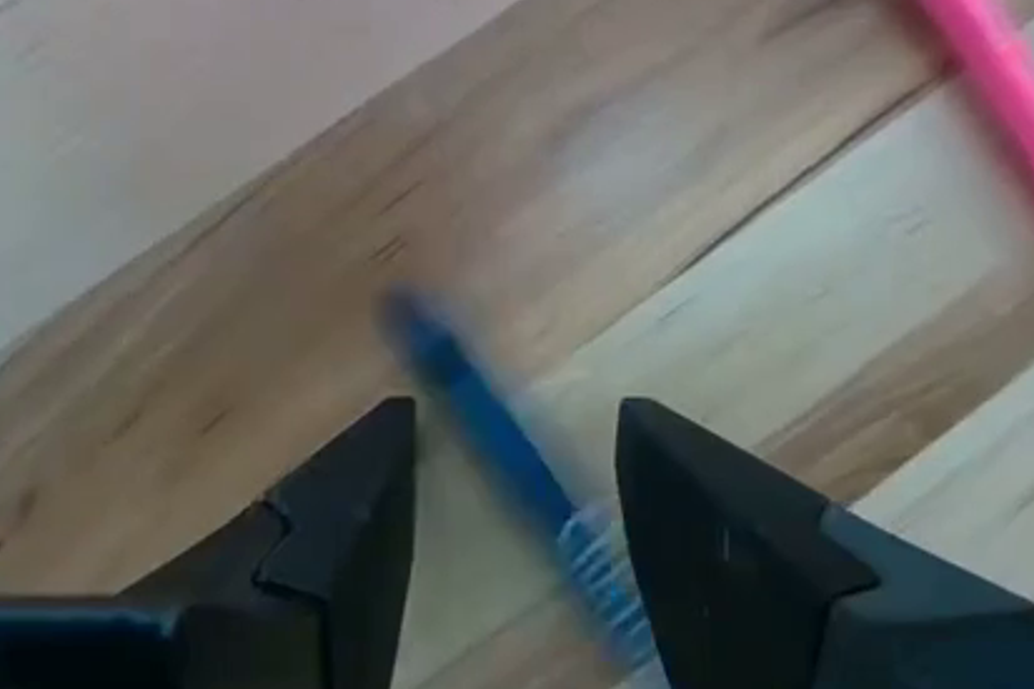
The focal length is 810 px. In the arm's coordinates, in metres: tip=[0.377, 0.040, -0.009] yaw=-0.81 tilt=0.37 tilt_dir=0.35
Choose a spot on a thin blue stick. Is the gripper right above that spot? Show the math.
Thin blue stick: pixel (499, 444)
Spot straight below the gripper: (526, 436)
Offset right in the image ≈ -0.004 m
Offset up in the image ≈ -0.002 m
Image right, in the arm's axes = (cos(yaw), sin(yaw)) = (cos(-0.81), sin(-0.81)) = (0.689, -0.724)
Image up, in the arm's axes = (-sin(yaw), cos(yaw)) = (0.724, 0.689)
Move = offset right · image right + offset up · image up = -0.004 · (0.689, -0.724) + (-0.002) · (0.724, 0.689) = (-0.004, 0.002) m
New position = tip + move = (0.377, 0.040) + (-0.004, 0.002) = (0.373, 0.042) m
Length of the move = √((-0.004)² + 0.002²) = 0.004 m
Lined up (within 0.02 m)? 0.004 < 0.02, so yes
